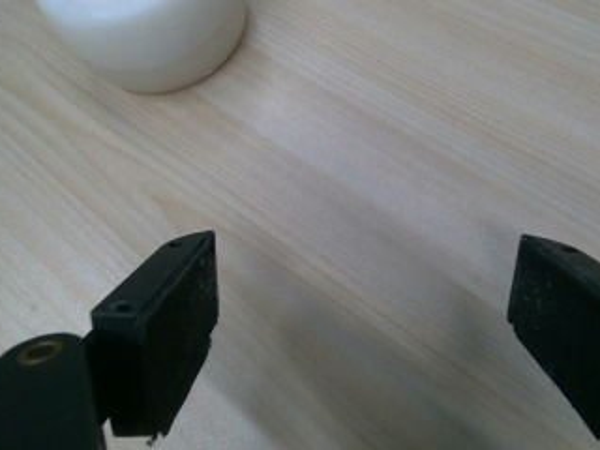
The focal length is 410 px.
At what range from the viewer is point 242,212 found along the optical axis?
0.14 m

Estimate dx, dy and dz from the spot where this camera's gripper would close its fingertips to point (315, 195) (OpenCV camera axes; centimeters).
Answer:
(-1.0, -1.6, 2.2)

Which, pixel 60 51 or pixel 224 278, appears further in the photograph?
pixel 60 51

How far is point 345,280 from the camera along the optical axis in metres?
0.12

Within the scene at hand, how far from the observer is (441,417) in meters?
0.11

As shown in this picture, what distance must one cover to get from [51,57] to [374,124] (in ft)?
0.44

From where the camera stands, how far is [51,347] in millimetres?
64

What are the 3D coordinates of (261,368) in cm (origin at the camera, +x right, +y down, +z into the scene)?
(-1.1, 4.2, 12.0)

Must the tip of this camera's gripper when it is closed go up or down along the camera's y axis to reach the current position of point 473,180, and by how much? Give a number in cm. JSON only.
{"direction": "up", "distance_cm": 2.1}

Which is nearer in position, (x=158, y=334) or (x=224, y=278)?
(x=158, y=334)

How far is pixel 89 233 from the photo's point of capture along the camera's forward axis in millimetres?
141

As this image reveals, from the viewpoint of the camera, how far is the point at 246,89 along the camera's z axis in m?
0.15

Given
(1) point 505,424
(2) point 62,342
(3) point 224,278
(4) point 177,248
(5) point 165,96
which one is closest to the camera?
(2) point 62,342

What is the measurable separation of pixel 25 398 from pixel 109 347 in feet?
0.04

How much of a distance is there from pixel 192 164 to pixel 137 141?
24mm

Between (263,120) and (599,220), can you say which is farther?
(263,120)

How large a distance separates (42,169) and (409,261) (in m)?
0.13

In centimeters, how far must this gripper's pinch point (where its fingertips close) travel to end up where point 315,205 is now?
2.7

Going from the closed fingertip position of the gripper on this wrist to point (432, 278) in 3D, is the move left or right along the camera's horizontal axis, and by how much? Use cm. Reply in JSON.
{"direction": "right", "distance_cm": 2.4}

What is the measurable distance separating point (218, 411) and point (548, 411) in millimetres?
91

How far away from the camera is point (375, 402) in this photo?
0.11 meters

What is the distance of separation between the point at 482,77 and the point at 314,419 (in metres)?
0.12

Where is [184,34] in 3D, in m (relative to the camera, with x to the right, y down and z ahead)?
(-0.036, -0.061, 0.131)

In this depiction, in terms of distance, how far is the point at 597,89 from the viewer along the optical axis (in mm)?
132

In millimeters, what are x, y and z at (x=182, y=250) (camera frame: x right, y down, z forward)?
(-24, 5, 84)

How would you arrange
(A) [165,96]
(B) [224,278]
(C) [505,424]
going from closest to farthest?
1. (C) [505,424]
2. (B) [224,278]
3. (A) [165,96]

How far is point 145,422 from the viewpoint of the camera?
0.07 m
